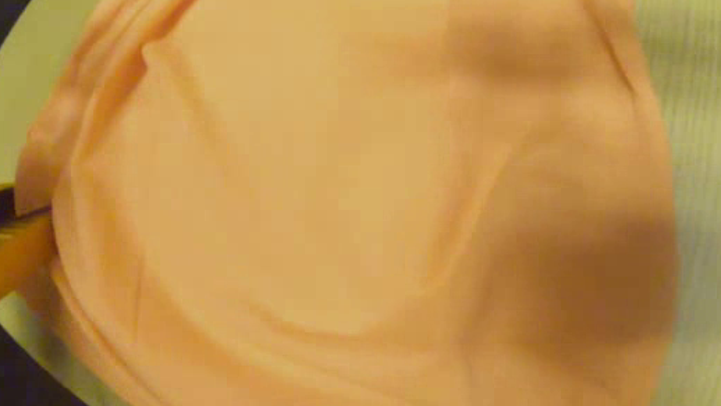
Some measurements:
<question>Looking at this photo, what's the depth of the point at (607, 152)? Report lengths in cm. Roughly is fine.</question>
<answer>Approx. 11 centimetres.</answer>
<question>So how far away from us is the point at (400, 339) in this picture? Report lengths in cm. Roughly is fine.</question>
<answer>Approx. 13 centimetres.</answer>
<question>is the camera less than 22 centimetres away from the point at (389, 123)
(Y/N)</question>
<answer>Y.</answer>
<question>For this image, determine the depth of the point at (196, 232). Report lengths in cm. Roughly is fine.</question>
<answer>Approx. 16 centimetres.</answer>
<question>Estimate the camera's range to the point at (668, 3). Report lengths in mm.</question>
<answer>Approx. 115 millimetres.</answer>
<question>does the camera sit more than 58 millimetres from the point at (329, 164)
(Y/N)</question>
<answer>Y.</answer>
